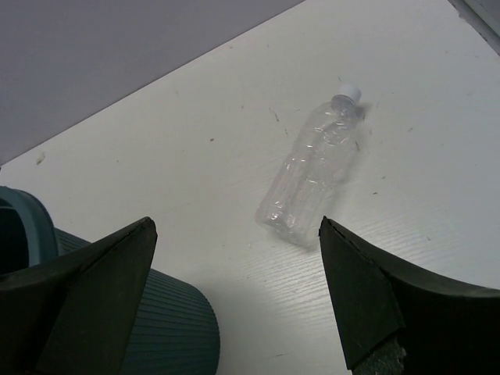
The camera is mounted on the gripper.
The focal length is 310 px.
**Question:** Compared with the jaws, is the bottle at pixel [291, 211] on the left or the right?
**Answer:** right

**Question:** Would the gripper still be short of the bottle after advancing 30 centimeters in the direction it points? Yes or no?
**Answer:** no

